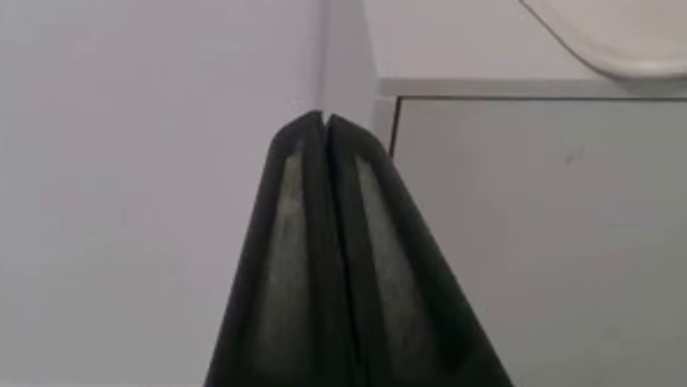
Work out how far pixel (422, 117) is from the camera's viewpoint. Reply in plain English. Looks like 14.5in.
Work out how far pixel (157, 371) is from the camera's viewpoint. Reply in plain English. Looks like 39.5in.
Work out how far pixel (227, 224) is from the camera's viewpoint. Reply in plain English. Looks like 32.5in.
